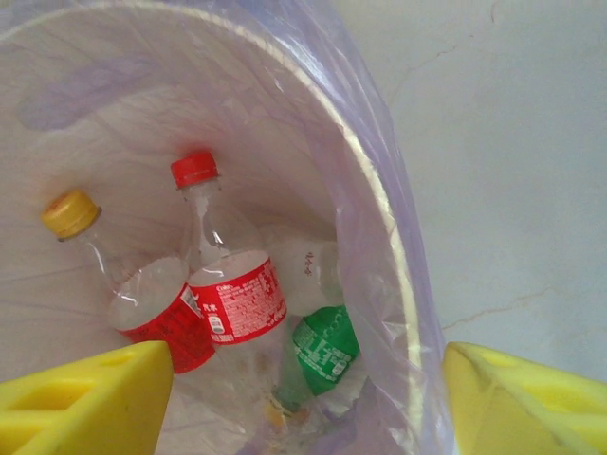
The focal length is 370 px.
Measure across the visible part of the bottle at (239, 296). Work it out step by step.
Actual span ≈ 18.6 cm
Edges: (185, 157), (273, 384)
Span in the image = sqrt((273 - 185)^2 + (384 - 157)^2) = 243 px
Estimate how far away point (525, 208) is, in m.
0.356
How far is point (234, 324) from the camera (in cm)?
25.8
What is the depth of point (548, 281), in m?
0.339
